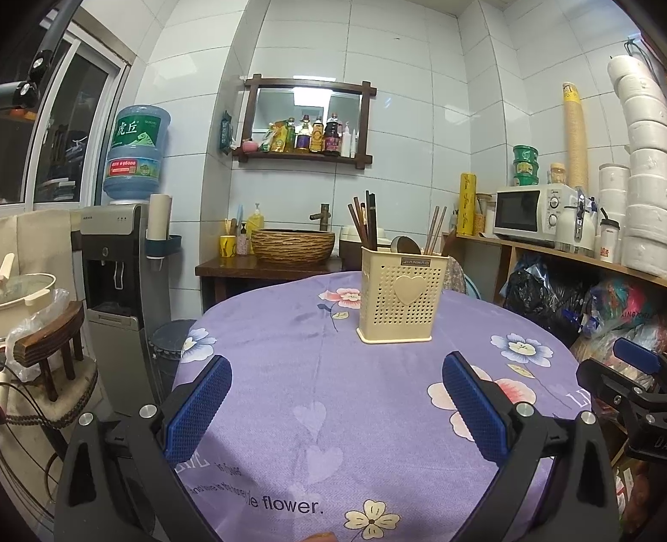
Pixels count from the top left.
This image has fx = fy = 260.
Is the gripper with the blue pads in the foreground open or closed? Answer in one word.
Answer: Open
How far does the camera sit from the cream perforated utensil holder near (400, 293)? Measure in mm. Roughly is fine. Tell me briefly.
Answer: The depth is 414 millimetres.
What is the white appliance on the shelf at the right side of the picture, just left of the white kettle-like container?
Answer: A microwave oven
Which one is more in the foreground, the woven basin near (294, 244) or the point near (405, 245)? Tell me briefly.
Answer: The point near (405, 245) is nearer the lens.
How far does the point near (405, 245) sit from the woven basin near (294, 244)? Measure in mm. Roughly is fine. Tell me briefly.
Answer: It comes to 682 millimetres.
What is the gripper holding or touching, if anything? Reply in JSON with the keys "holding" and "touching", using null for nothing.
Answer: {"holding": null, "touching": null}
With the round purple flowered table near (294, 379) as zero, what's the depth of point (230, 136)? Measure in mm. Roughly is fine. Tell me briefly.
Answer: Roughly 763 millimetres.
